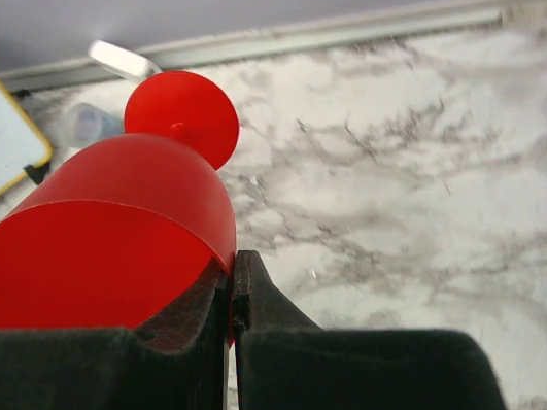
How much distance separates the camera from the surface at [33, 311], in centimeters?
14.3 cm
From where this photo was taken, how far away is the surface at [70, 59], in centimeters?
58.3 cm
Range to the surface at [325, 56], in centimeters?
45.1 cm
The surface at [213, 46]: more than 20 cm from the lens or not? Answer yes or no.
yes
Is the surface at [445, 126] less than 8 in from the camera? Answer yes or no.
no
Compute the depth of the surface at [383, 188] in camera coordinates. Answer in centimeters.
41.8 cm
